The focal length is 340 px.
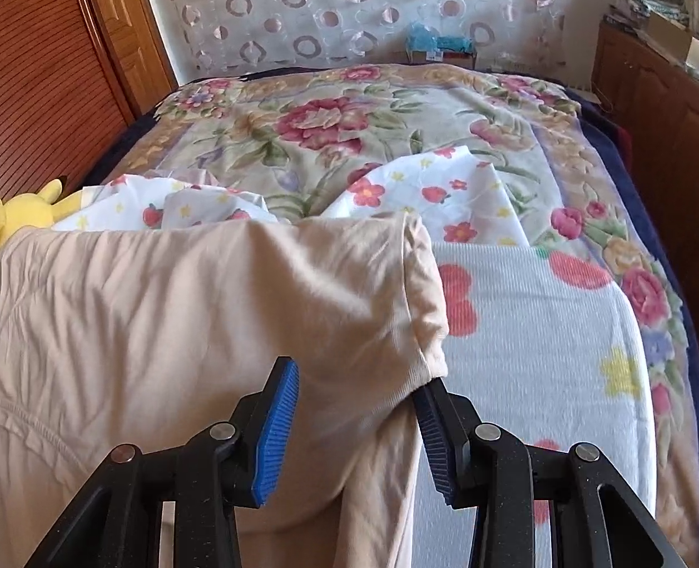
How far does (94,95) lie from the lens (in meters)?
0.758

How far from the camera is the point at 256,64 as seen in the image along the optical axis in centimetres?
161.3

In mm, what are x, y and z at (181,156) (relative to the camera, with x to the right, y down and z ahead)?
(-497, -374, 874)

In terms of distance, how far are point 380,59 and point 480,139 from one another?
3.661 feet

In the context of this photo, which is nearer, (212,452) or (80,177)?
(212,452)

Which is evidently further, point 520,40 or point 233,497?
point 520,40

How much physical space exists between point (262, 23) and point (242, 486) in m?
2.000

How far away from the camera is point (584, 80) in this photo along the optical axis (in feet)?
4.237

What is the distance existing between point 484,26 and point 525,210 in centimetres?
130.5

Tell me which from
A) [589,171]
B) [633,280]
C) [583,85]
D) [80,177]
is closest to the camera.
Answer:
[633,280]

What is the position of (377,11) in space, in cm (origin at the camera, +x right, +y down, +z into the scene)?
(13.5, -134.3, 129.3)

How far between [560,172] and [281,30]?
61.77 inches

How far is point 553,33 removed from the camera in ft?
3.747

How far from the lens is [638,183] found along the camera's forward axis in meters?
0.998

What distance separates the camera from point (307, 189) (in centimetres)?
72.4

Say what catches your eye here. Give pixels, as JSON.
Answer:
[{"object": "garment", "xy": [188, 314]}, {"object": "white ribbed blanket", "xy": [533, 348]}]

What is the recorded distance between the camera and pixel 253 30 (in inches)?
56.27

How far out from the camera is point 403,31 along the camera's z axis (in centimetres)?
136.7
